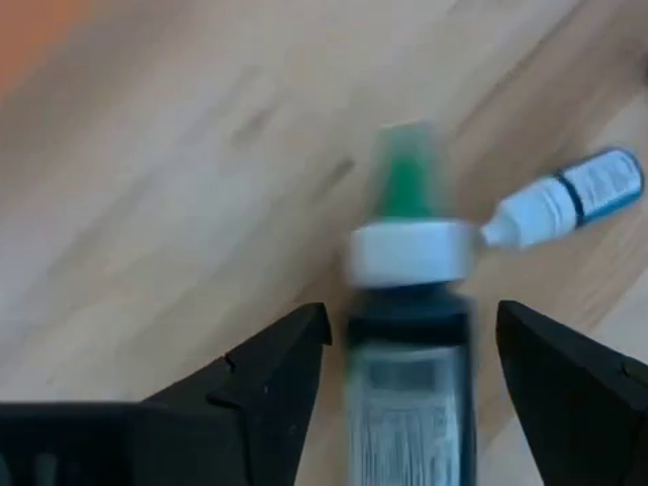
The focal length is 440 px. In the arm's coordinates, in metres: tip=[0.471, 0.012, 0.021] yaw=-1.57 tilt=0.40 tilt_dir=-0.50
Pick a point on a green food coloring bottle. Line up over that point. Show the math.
Green food coloring bottle: at (408, 270)
Where the gripper would land: (413, 323)
Offset right in the image ~ -0.003 m
Offset up in the image ~ 0.014 m
Image right, in the arm's axes = (cos(yaw), sin(yaw)) = (cos(-1.57), sin(-1.57)) = (0.001, -1.000)
Image up, in the arm's axes = (-sin(yaw), cos(yaw)) = (1.000, 0.001)
Move = offset right * image right + offset up * image up = -0.003 * (0.001, -1.000) + 0.014 * (1.000, 0.001) = (0.014, 0.003) m
Target = tip + move = (0.471, 0.012) + (0.014, 0.003) = (0.485, 0.015) m
Distance to move = sqrt(0.014**2 + 0.003**2) = 0.014 m
Lined up already (within 0.02 m)? 0.014 < 0.02, so yes
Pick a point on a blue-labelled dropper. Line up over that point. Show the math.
Blue-labelled dropper: at (573, 196)
Where the gripper would land: (413, 323)
Offset right in the image ~ 0.048 m
Offset up in the image ~ 0.033 m
Image right, in the arm's axes = (cos(yaw), sin(yaw)) = (cos(-1.57), sin(-1.57)) = (0.001, -1.000)
Image up, in the arm's axes = (-sin(yaw), cos(yaw)) = (1.000, 0.001)
Move = offset right * image right + offset up * image up = 0.048 * (0.001, -1.000) + 0.033 * (1.000, 0.001) = (0.033, -0.048) m
Target = tip + move = (0.471, 0.012) + (0.033, -0.048) = (0.504, -0.036) m
Distance to move = sqrt(0.033**2 + (-0.048)**2) = 0.058 m
Lined up already (within 0.02 m)? 0.058 >= 0.02, so no
